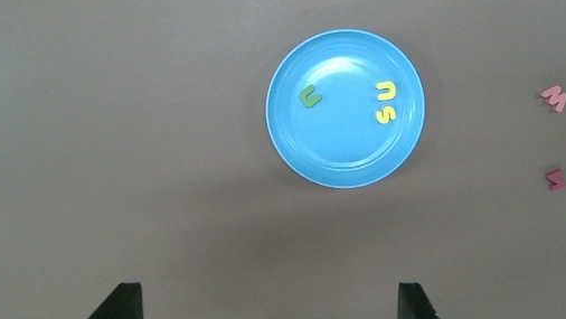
Prompt: 6 inches: is the blue plate at [346, 94] wider than that?
Response: yes

Prompt: Estimate how far from the lens the blue plate at [346, 94] is. Report lengths in inches.
Response: about 21.8 inches

